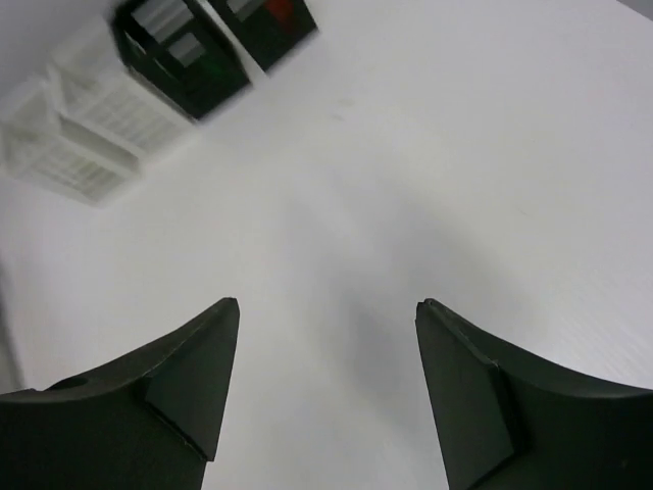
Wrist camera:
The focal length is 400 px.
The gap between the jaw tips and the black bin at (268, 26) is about 357 mm.
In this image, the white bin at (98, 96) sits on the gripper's left.
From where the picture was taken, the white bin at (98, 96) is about 376 mm away.
